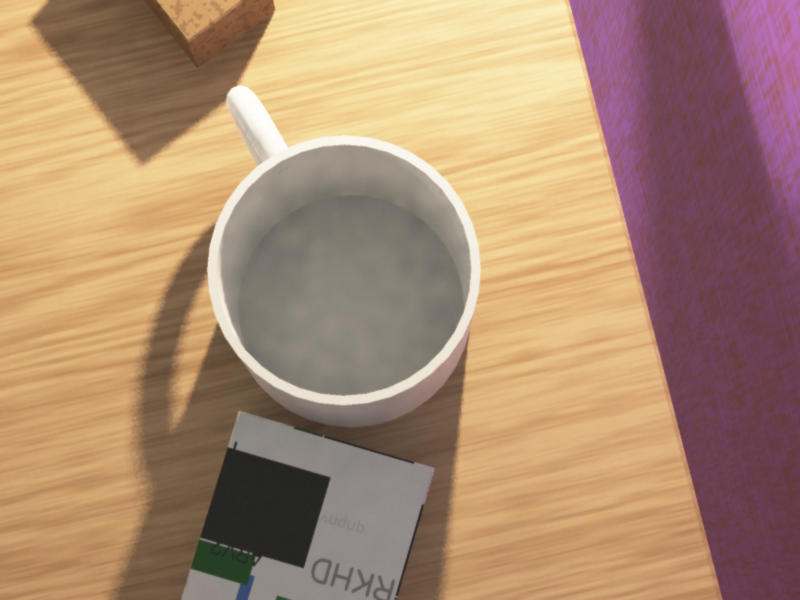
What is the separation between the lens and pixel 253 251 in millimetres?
736

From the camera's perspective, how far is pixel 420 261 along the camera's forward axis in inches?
28.93

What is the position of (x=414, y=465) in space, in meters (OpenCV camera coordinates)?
(0.005, 0.060, 0.699)

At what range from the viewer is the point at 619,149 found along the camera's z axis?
1.119 meters

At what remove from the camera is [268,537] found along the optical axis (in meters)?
0.696

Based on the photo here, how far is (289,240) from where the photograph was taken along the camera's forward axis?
73.6cm

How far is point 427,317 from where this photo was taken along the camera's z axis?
28.81 inches

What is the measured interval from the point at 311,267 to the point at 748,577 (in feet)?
1.295

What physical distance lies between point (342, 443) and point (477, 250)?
0.097 m

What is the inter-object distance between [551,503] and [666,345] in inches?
15.88

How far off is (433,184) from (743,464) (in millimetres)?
366

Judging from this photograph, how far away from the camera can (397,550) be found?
2.280ft

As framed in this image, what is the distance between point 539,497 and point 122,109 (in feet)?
0.714

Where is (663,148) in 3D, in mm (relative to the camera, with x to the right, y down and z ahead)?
(133, -77, 982)

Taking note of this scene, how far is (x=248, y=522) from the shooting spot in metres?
0.696

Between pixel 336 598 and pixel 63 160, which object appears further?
pixel 63 160

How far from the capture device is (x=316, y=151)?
25.96 inches

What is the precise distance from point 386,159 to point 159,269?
0.119m

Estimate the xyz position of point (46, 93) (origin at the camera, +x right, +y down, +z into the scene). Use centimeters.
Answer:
(-13.6, -8.0, 74.9)
